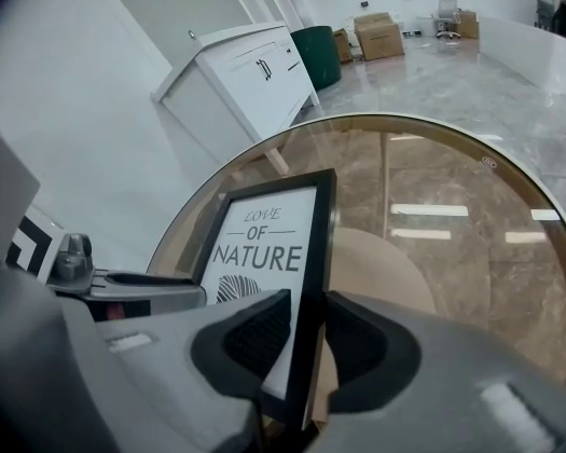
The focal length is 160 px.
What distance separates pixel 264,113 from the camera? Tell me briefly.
The camera is separated from pixel 264,113 by 753 millimetres.
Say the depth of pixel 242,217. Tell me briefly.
In camera coordinates, pixel 242,217 has a depth of 154 millimetres.
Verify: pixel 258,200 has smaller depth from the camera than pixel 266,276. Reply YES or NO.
NO
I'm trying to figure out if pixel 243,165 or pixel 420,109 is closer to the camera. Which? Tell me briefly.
Of the two, pixel 243,165 and pixel 420,109, the one nearest the camera is pixel 243,165.
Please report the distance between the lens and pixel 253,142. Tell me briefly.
Measured from the camera, pixel 253,142 is 837 millimetres away.
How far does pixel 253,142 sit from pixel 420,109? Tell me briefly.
Taking depth into account, pixel 420,109 and pixel 253,142 are 1077 millimetres apart.
